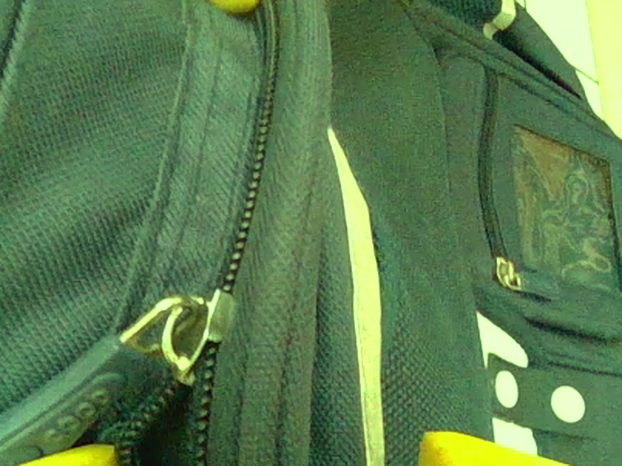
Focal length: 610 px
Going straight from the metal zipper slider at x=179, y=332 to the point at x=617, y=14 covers 61 cm.
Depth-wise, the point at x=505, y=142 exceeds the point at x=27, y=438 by 23 cm.
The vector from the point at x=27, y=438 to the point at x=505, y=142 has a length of 28 cm.
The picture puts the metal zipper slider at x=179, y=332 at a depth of 9 cm.
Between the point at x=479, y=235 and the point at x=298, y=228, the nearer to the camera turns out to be the point at x=298, y=228.
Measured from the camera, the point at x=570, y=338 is 30 cm away.
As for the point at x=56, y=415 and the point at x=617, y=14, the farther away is the point at x=617, y=14.
